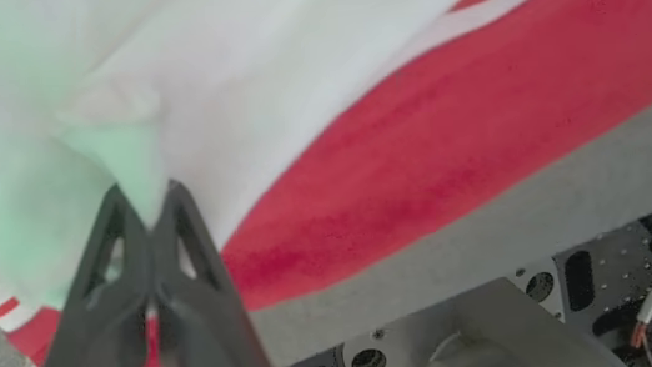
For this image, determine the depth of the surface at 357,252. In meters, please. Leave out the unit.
0.196

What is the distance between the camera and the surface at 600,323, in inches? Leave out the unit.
24.8

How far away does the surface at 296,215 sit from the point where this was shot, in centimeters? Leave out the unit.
17.6

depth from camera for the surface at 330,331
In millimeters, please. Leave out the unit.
228

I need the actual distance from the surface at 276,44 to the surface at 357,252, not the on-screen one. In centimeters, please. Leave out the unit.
8.9

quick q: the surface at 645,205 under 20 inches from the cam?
Yes.

